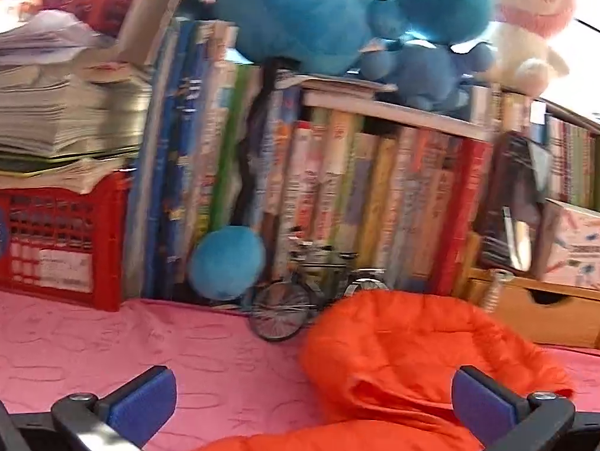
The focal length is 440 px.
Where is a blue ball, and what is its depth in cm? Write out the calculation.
Position in the image: (226, 261)
Opposite edges: (226, 225), (226, 301)
Size in pixels = 301 − 225 = 76 px
True size ≈ 7.4 cm
Distance from the camera = focal length × true size ÷ size in pixels = 440 × 7.4 ÷ 76 = 42.8 cm
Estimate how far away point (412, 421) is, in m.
0.29
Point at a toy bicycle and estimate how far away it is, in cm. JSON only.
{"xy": [300, 296], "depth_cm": 43.1}
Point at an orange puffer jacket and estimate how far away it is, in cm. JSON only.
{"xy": [407, 355], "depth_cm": 37.2}
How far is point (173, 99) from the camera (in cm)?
37.1
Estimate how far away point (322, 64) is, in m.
0.41
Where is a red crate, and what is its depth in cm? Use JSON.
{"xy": [5, 243], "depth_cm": 38.0}
